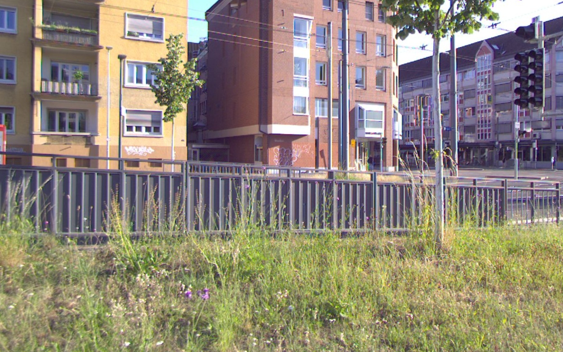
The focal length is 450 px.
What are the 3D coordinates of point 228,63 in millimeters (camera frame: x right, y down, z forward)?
(-5274, -10717, 44702)

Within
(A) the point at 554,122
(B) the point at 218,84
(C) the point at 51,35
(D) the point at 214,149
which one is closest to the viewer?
(C) the point at 51,35

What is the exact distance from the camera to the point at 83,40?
30697mm

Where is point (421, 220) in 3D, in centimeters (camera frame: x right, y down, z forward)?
(174, 52, 564)

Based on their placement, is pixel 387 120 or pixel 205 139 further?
pixel 205 139

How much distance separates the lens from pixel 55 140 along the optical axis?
30.5m

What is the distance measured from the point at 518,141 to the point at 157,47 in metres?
54.9

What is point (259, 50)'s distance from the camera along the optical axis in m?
38.2

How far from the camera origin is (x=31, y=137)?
2981 centimetres

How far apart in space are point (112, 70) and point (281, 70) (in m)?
13.5

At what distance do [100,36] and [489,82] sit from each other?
60390mm

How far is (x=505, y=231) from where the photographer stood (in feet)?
22.9

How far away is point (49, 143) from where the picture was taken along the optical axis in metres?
30.3

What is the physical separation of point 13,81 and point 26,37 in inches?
122

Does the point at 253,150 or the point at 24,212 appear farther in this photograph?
the point at 253,150

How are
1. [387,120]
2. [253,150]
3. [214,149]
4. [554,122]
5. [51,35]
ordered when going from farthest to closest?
[554,122] > [214,149] > [387,120] > [253,150] > [51,35]

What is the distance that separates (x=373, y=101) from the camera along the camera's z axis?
4393cm

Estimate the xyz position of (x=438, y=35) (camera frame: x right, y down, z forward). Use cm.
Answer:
(199, -171, 560)

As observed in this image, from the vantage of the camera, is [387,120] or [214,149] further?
[214,149]

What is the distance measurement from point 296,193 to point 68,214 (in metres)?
2.79

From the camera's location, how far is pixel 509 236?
6.82 metres

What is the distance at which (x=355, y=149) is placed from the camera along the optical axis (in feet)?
142

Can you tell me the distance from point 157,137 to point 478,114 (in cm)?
5886
